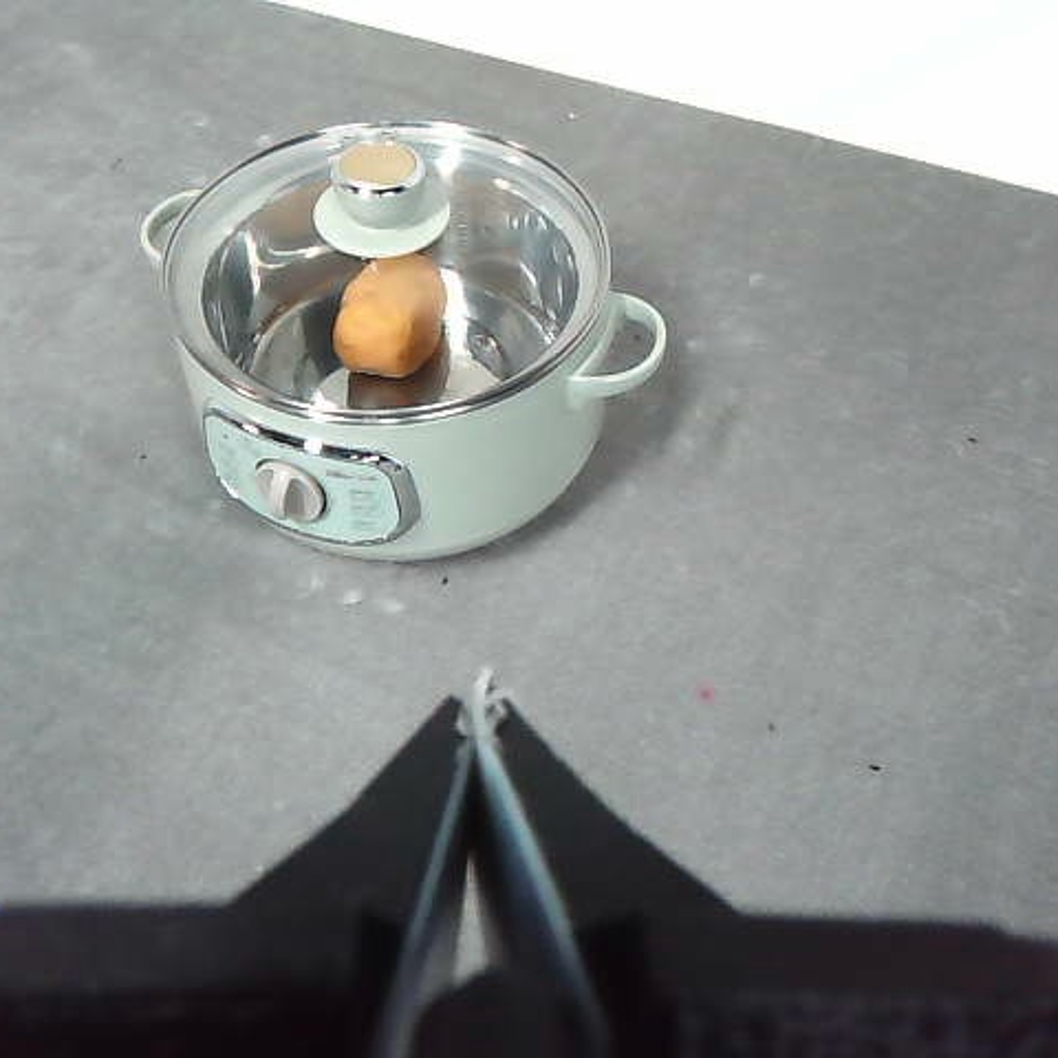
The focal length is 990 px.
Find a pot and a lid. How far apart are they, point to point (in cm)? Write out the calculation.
Pot: at (424, 474), depth ≈ 49.7 cm
Lid: at (514, 221), depth ≈ 57.8 cm
Gap across the image ≈ 15.9 cm
Depth gap = 57.8 - 49.7 = 8.1 cm
Total distance = √(gap across the image² + depth gap²) = √(15.9² + 8.1²) = 17.8 cm
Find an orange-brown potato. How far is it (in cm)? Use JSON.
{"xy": [384, 314], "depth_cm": 56.0}
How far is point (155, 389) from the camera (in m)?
0.659
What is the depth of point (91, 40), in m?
0.909
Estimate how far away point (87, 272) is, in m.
0.725
